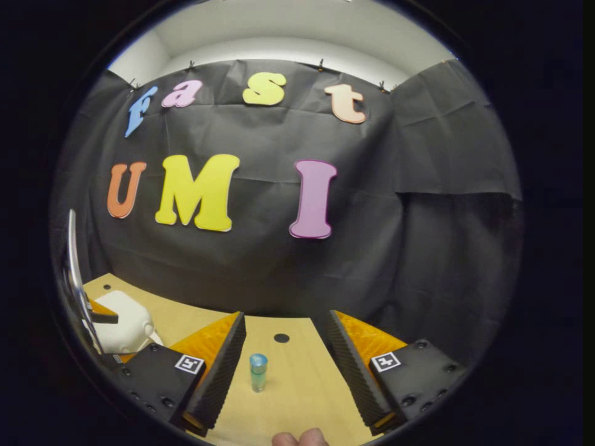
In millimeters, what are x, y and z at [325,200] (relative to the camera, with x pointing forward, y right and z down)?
(783, 110, -102)

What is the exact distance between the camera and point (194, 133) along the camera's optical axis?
71.5 cm

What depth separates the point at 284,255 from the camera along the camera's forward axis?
2.543 ft

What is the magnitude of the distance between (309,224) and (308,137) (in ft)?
1.356

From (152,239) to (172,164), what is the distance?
14.63 inches

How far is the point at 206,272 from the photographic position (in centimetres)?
73.5

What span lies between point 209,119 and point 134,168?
0.420 metres

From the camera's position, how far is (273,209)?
2.481 ft

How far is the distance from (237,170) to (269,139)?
0.197 metres

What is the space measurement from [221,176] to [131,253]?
1.878ft

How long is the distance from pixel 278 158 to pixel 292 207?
23.1 centimetres

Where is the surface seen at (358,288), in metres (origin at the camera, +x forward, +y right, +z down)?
(0.832, 0.277, 0.324)

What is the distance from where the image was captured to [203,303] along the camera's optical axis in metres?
0.745

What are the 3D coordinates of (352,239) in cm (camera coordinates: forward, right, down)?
(82.7, 23.1, 7.3)

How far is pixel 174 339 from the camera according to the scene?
0.452 meters

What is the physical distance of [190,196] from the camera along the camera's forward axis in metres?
0.719

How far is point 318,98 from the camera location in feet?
2.593

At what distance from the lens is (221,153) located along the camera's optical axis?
73.2 centimetres
